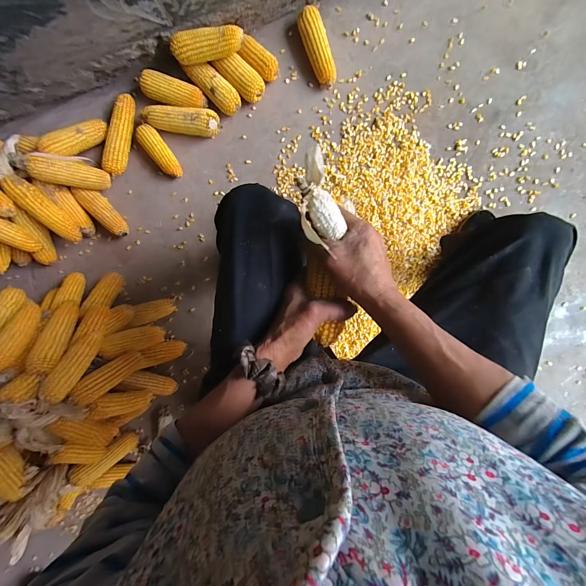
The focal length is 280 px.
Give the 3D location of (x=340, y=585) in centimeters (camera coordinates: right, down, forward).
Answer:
(1.7, 10.1, 9.8)

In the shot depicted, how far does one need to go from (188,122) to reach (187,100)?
2.27 inches

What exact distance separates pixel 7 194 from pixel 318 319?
2.850 ft

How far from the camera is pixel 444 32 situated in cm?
73.6

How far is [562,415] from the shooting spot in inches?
8.64

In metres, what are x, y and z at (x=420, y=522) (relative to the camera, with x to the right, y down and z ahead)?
(0.051, 0.092, 0.113)

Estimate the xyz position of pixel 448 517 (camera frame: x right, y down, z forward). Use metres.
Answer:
(0.062, 0.090, 0.113)

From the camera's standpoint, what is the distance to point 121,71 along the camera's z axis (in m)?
0.738

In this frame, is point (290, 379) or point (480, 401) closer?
point (480, 401)

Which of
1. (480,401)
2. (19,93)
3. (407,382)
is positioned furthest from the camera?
(19,93)

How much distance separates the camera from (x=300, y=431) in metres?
0.169

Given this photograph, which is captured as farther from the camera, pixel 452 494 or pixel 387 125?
pixel 387 125

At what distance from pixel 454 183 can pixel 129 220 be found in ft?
3.004

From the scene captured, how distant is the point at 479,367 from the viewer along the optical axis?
25.0cm

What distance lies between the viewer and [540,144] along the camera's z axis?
0.754 metres

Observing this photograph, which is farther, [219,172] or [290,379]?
[219,172]

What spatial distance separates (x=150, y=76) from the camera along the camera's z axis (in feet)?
2.331

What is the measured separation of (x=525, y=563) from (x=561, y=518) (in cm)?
3.3

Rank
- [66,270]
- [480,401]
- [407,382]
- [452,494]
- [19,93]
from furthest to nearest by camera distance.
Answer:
[66,270]
[19,93]
[407,382]
[480,401]
[452,494]

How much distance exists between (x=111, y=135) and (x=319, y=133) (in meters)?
0.552

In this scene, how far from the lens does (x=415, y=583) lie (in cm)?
9.7

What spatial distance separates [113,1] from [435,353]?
2.811 ft

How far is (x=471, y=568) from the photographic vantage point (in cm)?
9.7
